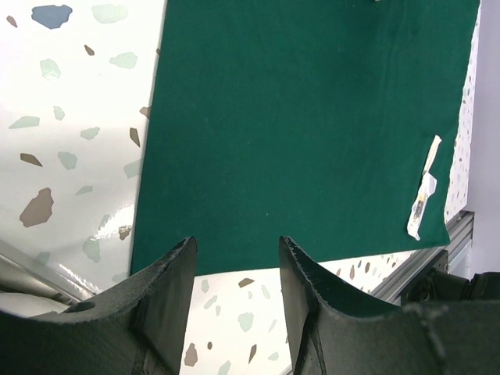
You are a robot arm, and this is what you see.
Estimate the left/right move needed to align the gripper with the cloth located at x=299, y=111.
Around 52 millimetres to the right.
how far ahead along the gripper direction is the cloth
Roughly 169 millimetres.
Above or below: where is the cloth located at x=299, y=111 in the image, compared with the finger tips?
In the image, the cloth located at x=299, y=111 is above the finger tips.
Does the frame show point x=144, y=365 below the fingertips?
Yes.
